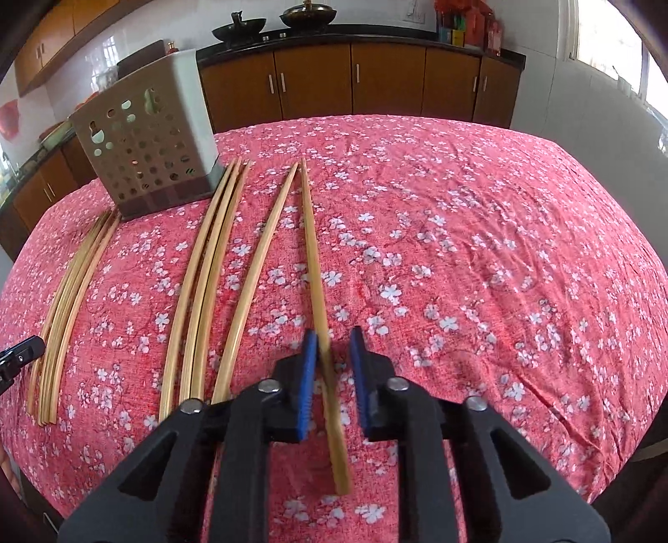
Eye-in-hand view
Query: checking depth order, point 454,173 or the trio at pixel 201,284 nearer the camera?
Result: The trio at pixel 201,284 sits closer.
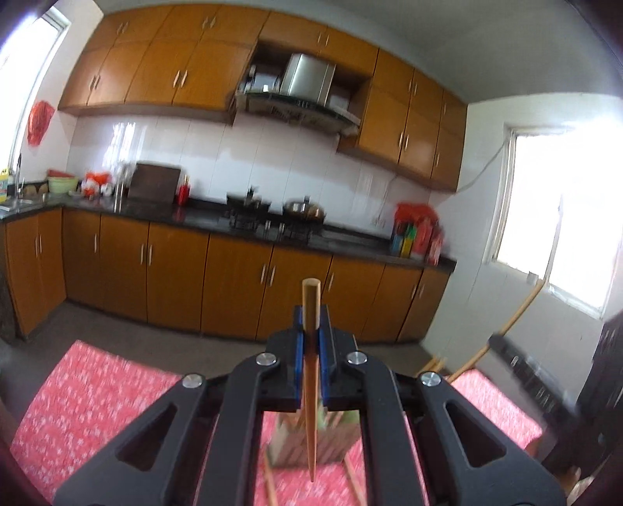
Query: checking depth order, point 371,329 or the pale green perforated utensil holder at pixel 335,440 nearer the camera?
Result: The pale green perforated utensil holder at pixel 335,440 sits closer.
